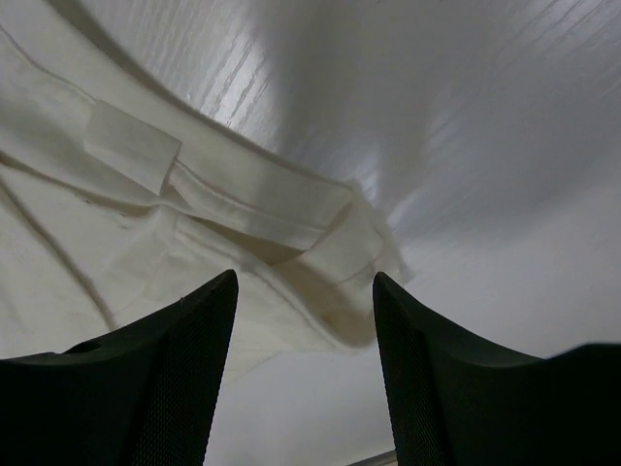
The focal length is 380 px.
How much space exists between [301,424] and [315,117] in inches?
9.78

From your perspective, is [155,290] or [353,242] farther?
[155,290]

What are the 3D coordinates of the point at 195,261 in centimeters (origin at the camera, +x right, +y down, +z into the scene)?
(-5.5, 1.4, 16.9)

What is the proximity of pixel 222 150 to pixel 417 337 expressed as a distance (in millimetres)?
96

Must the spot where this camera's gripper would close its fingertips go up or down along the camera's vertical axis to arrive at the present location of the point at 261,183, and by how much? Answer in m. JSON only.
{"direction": "up", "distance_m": 0.037}

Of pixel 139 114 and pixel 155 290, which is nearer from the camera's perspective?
pixel 139 114

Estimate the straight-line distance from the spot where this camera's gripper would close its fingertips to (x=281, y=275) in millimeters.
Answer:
29

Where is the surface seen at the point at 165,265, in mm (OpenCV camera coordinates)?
(-70, 16, 173)

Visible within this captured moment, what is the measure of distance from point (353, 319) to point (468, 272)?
0.202ft

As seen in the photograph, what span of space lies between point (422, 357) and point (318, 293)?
0.11 m

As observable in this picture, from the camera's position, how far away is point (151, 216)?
6.21 inches

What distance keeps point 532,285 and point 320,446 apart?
9.35 inches

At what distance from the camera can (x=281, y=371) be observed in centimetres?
23.8

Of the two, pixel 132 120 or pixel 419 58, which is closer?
pixel 419 58

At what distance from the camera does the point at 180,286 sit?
0.593ft

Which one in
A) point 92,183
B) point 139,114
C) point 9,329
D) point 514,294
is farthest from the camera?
point 9,329

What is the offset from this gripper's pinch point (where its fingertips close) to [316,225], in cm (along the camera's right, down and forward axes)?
(0.5, -2.1, 1.0)

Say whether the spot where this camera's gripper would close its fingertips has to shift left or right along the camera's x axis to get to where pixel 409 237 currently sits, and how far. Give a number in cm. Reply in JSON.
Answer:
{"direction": "right", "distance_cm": 4.4}

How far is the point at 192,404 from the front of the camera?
98 millimetres

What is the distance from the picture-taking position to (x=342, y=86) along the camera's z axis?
12.1 cm

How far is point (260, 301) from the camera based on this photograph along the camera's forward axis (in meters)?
0.18

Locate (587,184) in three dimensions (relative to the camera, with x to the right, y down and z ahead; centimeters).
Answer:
(9.6, -1.6, 13.5)

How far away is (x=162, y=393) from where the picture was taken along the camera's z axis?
0.08 metres

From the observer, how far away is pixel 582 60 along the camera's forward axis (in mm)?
109

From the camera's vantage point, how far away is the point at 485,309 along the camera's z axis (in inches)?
7.24

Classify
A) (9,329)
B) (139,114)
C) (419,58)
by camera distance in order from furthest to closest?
1. (9,329)
2. (139,114)
3. (419,58)
